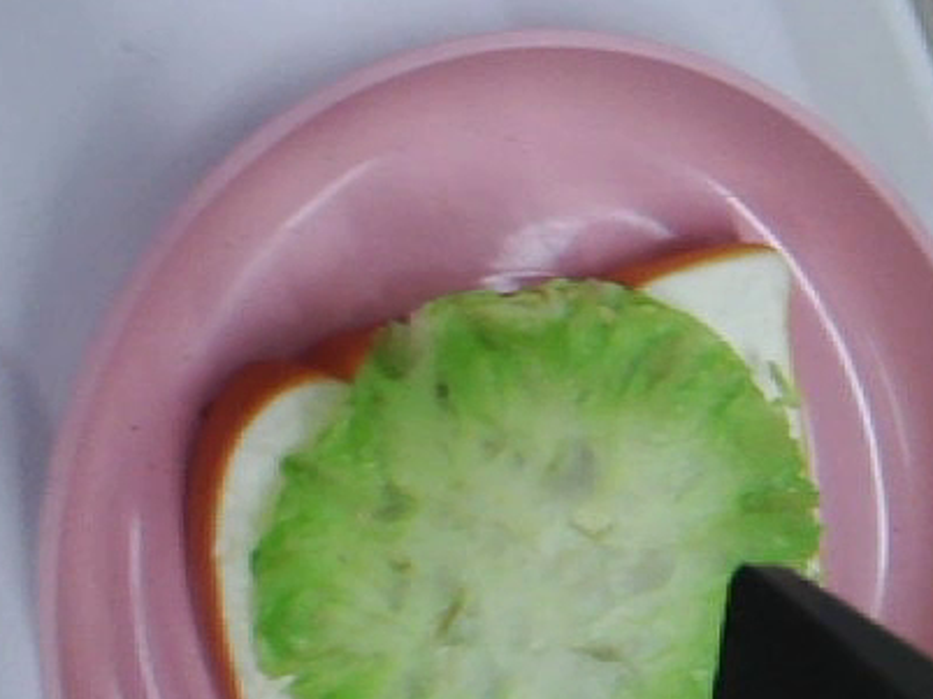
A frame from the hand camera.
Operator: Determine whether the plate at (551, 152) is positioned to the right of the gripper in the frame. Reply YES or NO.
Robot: YES
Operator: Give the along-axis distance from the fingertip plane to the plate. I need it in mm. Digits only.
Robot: 136
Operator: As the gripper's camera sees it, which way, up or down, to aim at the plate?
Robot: up
